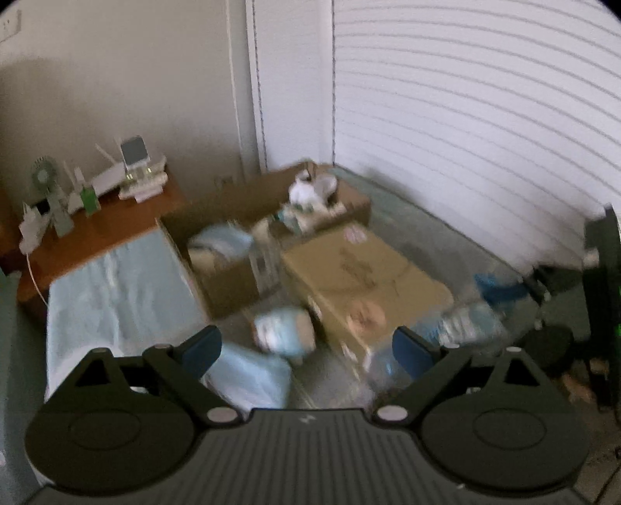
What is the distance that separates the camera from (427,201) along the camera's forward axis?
0.429 m

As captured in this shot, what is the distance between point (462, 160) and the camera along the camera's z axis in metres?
0.344

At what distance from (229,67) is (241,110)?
16.4cm

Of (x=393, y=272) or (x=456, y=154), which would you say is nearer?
(x=393, y=272)

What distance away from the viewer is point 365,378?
21.9 centimetres

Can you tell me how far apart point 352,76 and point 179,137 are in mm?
628

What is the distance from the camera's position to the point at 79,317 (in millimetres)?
284

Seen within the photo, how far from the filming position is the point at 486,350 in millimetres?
238

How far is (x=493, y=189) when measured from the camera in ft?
1.046

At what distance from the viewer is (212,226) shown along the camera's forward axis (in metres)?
0.363

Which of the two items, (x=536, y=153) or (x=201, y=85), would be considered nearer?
(x=536, y=153)

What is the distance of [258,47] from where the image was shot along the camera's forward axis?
2.296ft

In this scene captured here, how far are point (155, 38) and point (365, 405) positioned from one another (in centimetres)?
99.6

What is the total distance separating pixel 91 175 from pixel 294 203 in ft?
2.458

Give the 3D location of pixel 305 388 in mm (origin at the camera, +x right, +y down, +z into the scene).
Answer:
(-1, 109, 231)

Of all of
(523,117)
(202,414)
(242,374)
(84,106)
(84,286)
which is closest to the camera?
(202,414)

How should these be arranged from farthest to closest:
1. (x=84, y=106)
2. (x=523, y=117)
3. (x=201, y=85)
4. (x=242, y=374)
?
(x=201, y=85)
(x=84, y=106)
(x=523, y=117)
(x=242, y=374)

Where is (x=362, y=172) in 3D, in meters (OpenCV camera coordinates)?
(0.107, -0.170, 0.536)

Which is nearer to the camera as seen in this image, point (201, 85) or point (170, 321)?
point (170, 321)

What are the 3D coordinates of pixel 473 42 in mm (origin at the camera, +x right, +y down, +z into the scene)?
(206, -269, 235)

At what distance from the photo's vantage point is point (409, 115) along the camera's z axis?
15.12 inches

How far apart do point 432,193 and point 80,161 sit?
93.8 cm

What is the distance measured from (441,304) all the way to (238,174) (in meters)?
0.961
